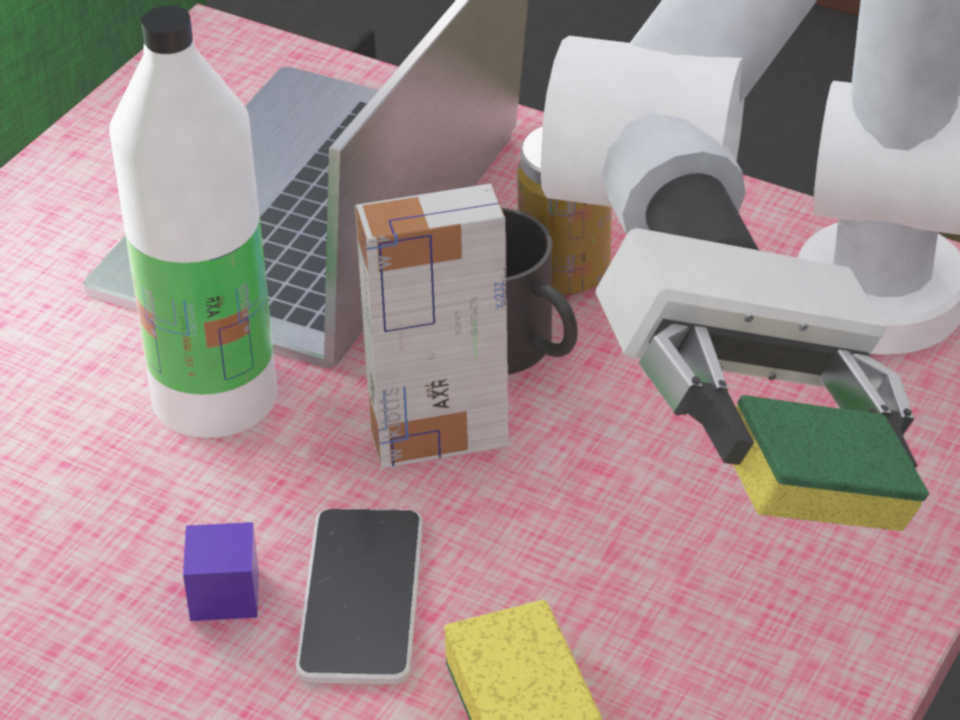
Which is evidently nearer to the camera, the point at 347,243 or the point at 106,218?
the point at 347,243

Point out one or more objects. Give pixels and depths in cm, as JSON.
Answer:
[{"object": "block", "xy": [221, 571], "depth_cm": 142.6}, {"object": "box", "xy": [434, 323], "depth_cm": 147.9}]

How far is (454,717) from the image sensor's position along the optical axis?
1.39m

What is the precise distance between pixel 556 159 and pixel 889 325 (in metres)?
0.41

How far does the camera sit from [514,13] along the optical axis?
1.73 m

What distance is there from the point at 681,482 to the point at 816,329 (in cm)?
36.7

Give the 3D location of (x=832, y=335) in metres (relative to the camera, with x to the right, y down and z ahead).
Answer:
(0.183, -0.013, 1.193)

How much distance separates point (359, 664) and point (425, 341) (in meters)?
0.22

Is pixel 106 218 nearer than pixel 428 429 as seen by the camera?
No

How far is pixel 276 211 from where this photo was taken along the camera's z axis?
174.7 centimetres

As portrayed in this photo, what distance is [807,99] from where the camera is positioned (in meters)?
3.50

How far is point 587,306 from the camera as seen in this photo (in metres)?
1.68

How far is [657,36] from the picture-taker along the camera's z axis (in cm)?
129.8

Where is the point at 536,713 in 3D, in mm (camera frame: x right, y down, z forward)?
(33, 207, 1346)

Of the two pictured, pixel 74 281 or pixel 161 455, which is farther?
pixel 74 281

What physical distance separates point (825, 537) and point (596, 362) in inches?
8.88

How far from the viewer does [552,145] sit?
128.3 centimetres

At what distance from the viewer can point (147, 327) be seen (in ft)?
5.04
